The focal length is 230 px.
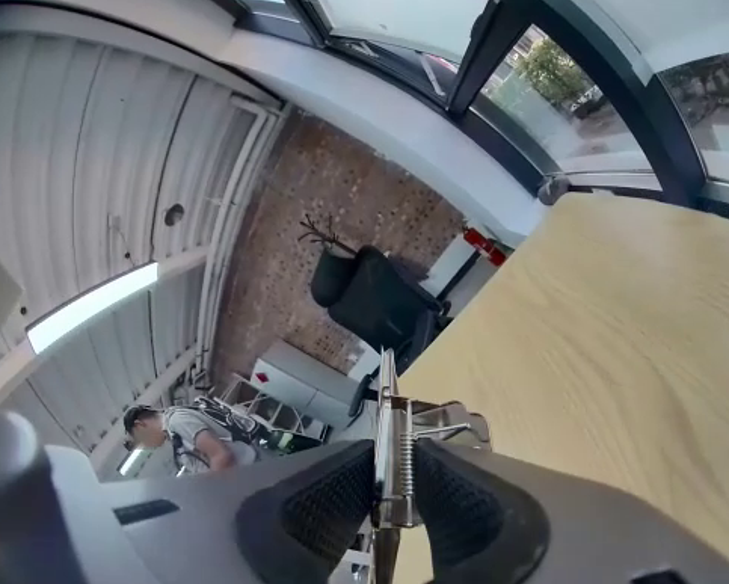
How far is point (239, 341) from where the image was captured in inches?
137.38

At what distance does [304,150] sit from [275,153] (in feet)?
1.149

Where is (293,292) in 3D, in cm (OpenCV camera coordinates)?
(-93.2, -1.1, 300.3)

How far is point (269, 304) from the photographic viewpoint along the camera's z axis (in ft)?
10.280

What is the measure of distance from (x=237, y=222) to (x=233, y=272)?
737 millimetres

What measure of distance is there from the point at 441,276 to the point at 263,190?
2.324 metres

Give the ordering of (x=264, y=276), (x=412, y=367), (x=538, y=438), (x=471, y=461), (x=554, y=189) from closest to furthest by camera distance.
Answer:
1. (x=471, y=461)
2. (x=538, y=438)
3. (x=412, y=367)
4. (x=554, y=189)
5. (x=264, y=276)

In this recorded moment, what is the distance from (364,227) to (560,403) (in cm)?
255.4

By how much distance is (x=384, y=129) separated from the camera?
3.905 feet

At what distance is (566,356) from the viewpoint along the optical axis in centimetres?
18.4

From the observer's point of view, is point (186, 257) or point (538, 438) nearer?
point (538, 438)

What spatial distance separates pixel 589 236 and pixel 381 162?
2.424 m

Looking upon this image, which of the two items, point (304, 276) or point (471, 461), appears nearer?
point (471, 461)

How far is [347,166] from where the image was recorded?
7.773 ft

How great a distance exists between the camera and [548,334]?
225 mm

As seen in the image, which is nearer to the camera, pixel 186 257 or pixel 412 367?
pixel 412 367

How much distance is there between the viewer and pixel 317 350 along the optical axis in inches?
129.61

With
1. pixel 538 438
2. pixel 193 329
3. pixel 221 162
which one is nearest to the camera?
pixel 538 438

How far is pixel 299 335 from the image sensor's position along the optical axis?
324.5cm

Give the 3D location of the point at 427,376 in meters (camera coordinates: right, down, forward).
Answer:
(0.135, 0.181, 0.455)

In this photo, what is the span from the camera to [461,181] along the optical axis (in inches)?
47.42

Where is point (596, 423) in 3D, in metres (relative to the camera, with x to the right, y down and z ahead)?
(0.195, 0.105, 0.114)

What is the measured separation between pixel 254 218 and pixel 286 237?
48.5 centimetres
